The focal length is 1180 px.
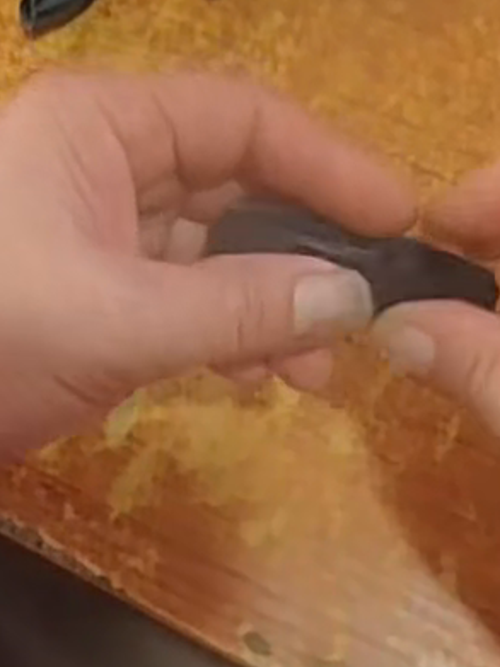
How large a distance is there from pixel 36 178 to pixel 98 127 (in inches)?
0.72

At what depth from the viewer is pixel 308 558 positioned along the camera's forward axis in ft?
1.103

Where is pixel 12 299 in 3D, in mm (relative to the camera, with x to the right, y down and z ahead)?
(-46, -7, 231)

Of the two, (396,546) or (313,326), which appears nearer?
(313,326)

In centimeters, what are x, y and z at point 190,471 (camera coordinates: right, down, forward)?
(-1.7, 4.0, 34.2)

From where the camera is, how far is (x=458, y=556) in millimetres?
336

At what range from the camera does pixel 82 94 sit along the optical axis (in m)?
0.249

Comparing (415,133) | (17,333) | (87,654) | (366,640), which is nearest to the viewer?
(17,333)

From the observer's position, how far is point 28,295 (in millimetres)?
231

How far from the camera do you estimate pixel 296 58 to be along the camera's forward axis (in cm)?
37.9

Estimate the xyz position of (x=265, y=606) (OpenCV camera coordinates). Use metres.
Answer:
(0.004, 0.077, 0.333)

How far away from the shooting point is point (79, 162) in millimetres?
247

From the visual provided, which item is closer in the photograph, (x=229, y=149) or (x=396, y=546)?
(x=229, y=149)

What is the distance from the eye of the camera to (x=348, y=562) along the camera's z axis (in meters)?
0.336

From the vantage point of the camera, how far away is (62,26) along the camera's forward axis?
0.378m

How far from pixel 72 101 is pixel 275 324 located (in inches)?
2.52

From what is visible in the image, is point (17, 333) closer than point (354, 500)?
Yes

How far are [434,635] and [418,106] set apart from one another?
0.163 m

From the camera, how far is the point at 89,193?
248 mm

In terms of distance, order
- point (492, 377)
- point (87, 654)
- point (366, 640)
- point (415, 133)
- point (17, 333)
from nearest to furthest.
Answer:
point (17, 333), point (492, 377), point (366, 640), point (415, 133), point (87, 654)

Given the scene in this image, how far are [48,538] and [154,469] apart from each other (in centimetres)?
3.6

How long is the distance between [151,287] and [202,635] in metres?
0.128

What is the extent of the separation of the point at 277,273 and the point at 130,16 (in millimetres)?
160
